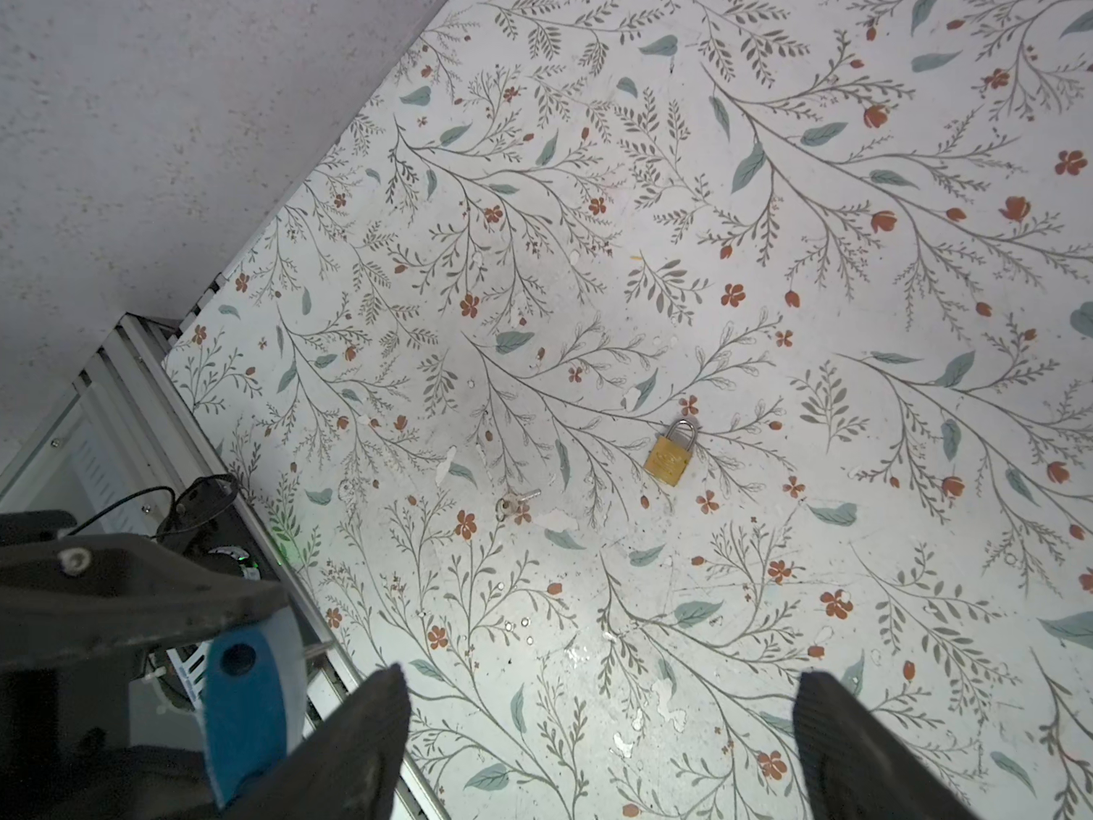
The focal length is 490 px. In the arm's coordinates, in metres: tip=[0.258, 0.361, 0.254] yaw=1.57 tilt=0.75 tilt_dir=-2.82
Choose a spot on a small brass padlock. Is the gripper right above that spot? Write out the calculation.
Small brass padlock: at (671, 454)
Where the gripper would land: (700, 593)
Offset right in the image ≈ -0.014 m
Offset up in the image ≈ 0.083 m
Image right, in the arm's axes = (cos(yaw), sin(yaw)) = (cos(1.57), sin(1.57)) = (0.001, 1.000)
Image up, in the arm's axes = (-sin(yaw), cos(yaw)) = (-1.000, 0.001)
Move = offset right · image right + offset up · image up = -0.014 · (0.001, 1.000) + 0.083 · (-1.000, 0.001) = (-0.083, -0.014) m
Goal = tip + move = (0.258, 0.361) + (-0.083, -0.014) = (0.175, 0.347) m
Distance to move = √((-0.083)² + (-0.014)²) = 0.084 m
Lined up (within 0.02 m)? 0.084 ≥ 0.02, so no
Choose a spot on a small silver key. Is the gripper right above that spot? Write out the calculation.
Small silver key: at (516, 505)
Where the gripper would land: (700, 593)
Offset right in the image ≈ -0.130 m
Offset up in the image ≈ 0.056 m
Image right, in the arm's axes = (cos(yaw), sin(yaw)) = (cos(1.57), sin(1.57)) = (0.001, 1.000)
Image up, in the arm's axes = (-sin(yaw), cos(yaw)) = (-1.000, 0.001)
Move = offset right · image right + offset up · image up = -0.130 · (0.001, 1.000) + 0.056 · (-1.000, 0.001) = (-0.056, -0.130) m
Goal = tip + move = (0.258, 0.361) + (-0.056, -0.130) = (0.202, 0.231) m
Distance to move = √((-0.056)² + (-0.130)²) = 0.142 m
Lined up (within 0.02 m)? 0.142 ≥ 0.02, so no
